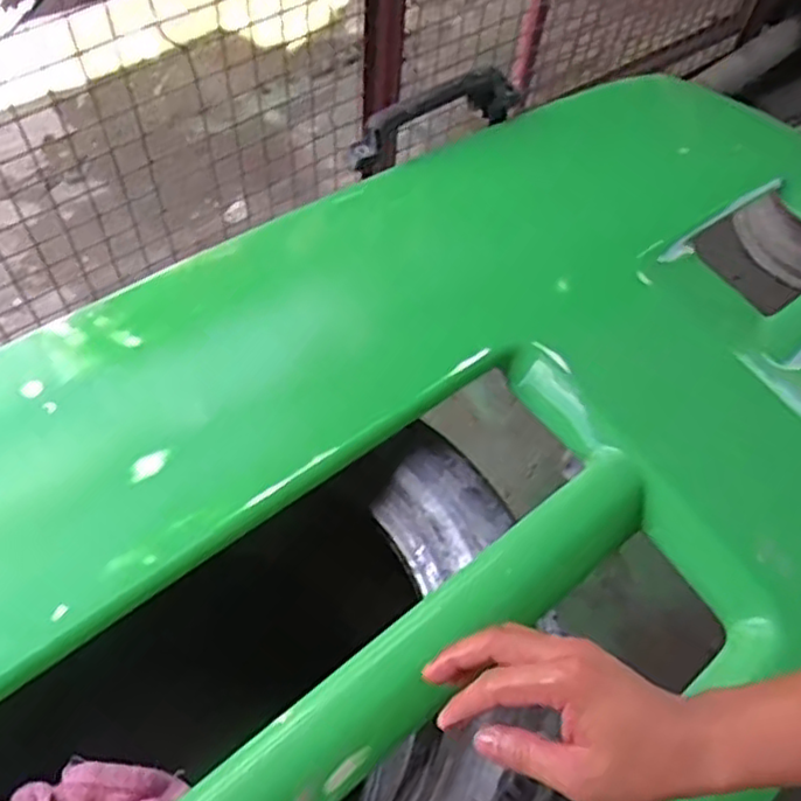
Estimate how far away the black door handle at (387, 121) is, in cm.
95.8
